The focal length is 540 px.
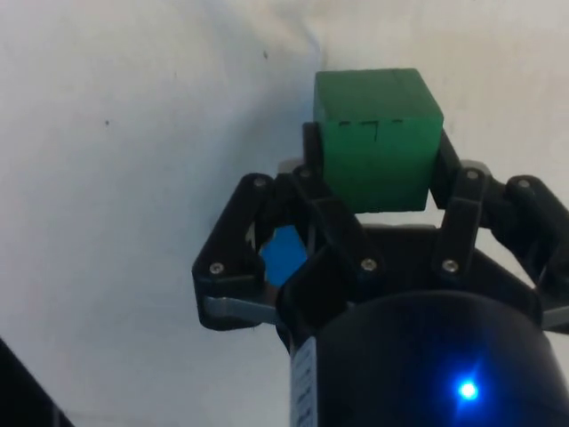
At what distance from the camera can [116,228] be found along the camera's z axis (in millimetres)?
408

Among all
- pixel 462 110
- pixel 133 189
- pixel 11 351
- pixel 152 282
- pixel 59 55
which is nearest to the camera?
pixel 59 55

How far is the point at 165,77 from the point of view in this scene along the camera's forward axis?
1.100ft

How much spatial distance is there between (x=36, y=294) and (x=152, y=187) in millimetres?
153

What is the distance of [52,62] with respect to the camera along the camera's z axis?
1.077 feet

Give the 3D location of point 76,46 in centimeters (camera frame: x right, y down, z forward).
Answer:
(-12.4, -10.4, 32.3)

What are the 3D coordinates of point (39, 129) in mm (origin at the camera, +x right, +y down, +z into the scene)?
(-161, -61, 356)

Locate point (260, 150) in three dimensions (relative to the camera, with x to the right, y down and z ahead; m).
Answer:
(-0.018, -0.049, 0.369)

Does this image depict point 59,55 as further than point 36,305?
No

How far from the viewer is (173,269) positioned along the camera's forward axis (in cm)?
43.6

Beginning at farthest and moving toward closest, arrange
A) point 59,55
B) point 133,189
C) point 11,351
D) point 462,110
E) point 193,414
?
point 193,414, point 11,351, point 133,189, point 462,110, point 59,55

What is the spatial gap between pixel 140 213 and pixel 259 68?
143mm

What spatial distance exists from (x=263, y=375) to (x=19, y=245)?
25.0 cm

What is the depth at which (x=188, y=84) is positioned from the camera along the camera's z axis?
0.34 meters

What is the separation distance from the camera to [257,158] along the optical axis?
373mm

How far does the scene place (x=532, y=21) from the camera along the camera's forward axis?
32.1 centimetres

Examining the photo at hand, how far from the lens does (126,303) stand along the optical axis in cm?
45.9

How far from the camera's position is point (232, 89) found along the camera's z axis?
34.1 cm

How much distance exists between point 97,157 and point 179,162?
55 mm

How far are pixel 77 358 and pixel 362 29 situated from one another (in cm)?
38.2

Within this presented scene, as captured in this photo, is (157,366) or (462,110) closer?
(462,110)

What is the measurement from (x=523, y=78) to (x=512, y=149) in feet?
0.17
